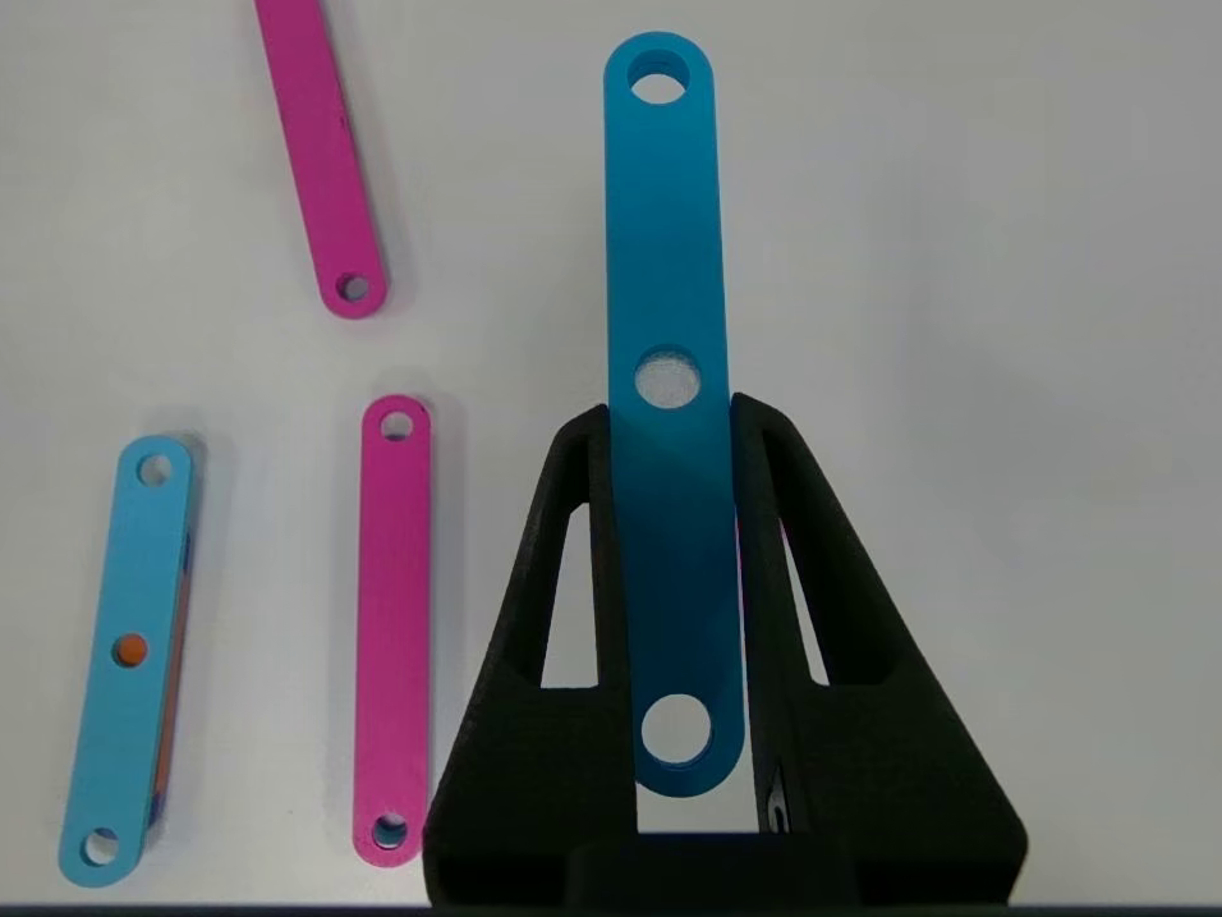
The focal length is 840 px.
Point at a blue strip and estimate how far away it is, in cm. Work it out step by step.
Location: (665, 250)
Edge pixels: (610, 417), (728, 412)
Span in the image = √((728 − 610)² + (417 − 412)²) = 118 px
Actual span ≈ 1.9 cm
Depth = focal length × actual span / span in the image = 840 × 1.9 / 118 = 13.5 cm
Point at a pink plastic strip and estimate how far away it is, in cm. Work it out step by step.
Location: (318, 134)
Edge pixels: (290, 161), (354, 146)
Span in the image = √((354 − 290)² + (161 − 146)²) = 66 px
Actual span ≈ 2.0 cm
Depth = focal length × actual span / span in the image = 840 × 2.0 / 66 = 25.5 cm
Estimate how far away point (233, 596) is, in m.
0.243
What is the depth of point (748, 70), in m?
0.297
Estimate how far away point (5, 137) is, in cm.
25.9
